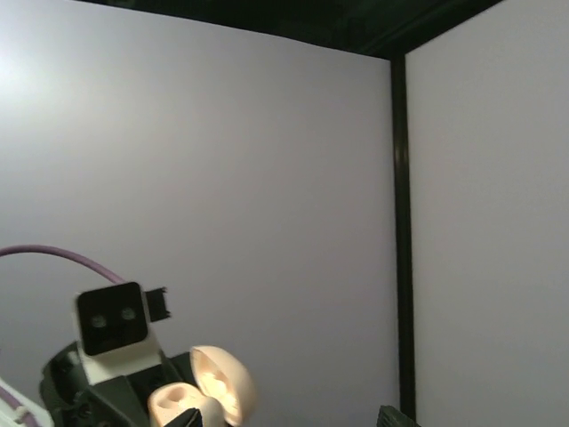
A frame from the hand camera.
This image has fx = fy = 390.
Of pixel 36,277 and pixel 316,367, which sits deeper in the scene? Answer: pixel 316,367
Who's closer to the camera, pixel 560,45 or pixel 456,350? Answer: pixel 560,45
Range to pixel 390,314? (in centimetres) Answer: 96.1
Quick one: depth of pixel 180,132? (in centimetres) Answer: 73.2
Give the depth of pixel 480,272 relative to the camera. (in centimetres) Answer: 77.2
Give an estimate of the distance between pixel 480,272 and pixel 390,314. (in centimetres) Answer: 26.5
